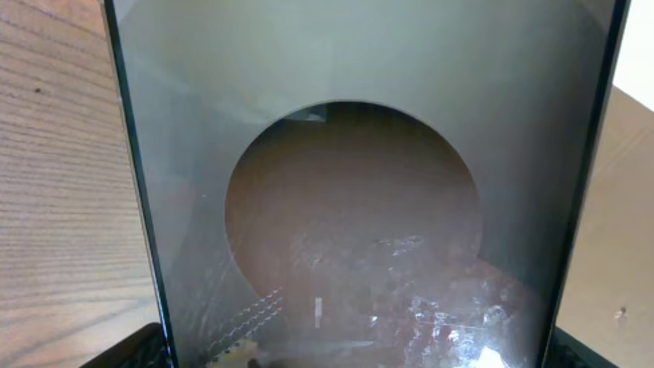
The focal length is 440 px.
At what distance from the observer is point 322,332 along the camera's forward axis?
0.270 feet

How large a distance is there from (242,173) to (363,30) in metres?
0.030

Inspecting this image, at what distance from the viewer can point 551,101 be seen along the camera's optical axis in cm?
6.6

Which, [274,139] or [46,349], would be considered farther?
[46,349]

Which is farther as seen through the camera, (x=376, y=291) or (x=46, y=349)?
(x=46, y=349)

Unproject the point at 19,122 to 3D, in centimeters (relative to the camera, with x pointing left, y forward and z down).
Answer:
(11.9, 17.6, -2.4)

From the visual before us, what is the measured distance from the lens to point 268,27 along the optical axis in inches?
2.61

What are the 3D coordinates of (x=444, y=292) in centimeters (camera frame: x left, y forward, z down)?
(-2.2, 7.8, 2.0)

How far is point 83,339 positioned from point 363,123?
1.094 feet

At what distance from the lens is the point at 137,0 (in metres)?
0.066

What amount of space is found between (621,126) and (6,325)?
2.854ft

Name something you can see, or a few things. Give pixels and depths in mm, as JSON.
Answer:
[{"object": "phone", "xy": [352, 196], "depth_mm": 74}]

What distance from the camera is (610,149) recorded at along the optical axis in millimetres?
737

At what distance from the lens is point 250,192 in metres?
0.075

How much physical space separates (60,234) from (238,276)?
19.7 centimetres

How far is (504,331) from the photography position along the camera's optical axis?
0.080 metres

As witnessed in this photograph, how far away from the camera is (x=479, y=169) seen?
71mm
